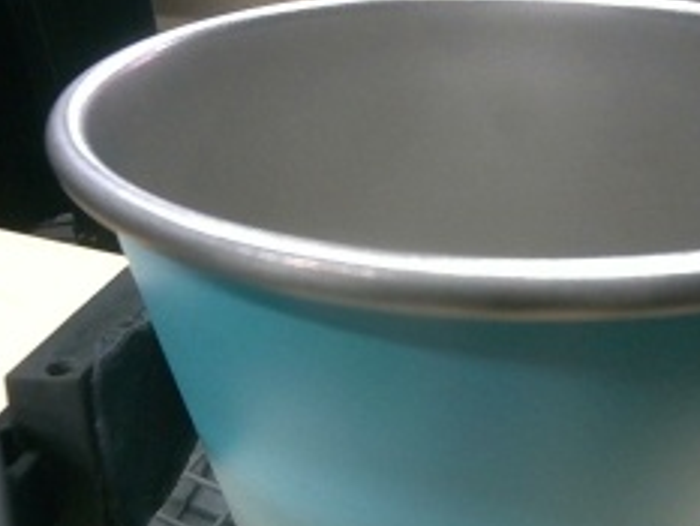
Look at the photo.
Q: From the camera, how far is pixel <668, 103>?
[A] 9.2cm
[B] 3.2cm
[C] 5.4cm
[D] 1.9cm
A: A
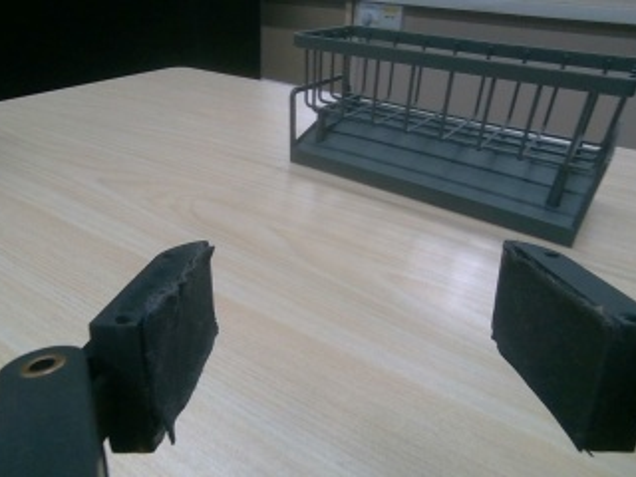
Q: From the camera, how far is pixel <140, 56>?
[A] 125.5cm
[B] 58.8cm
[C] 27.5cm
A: A
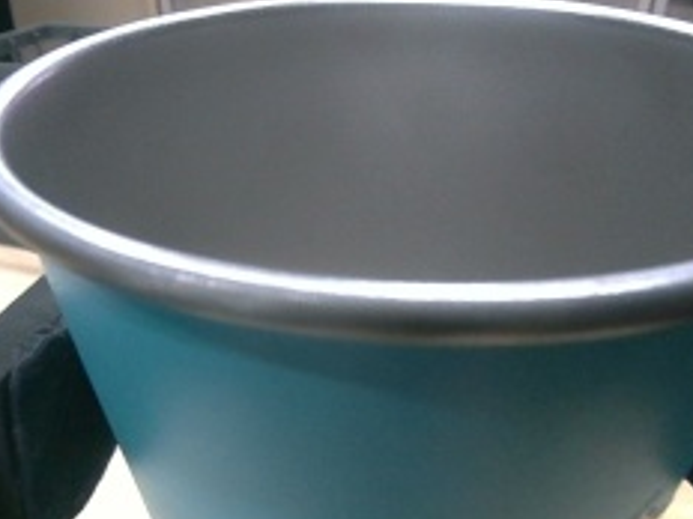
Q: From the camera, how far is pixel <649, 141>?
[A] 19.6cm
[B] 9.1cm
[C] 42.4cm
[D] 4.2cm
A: B
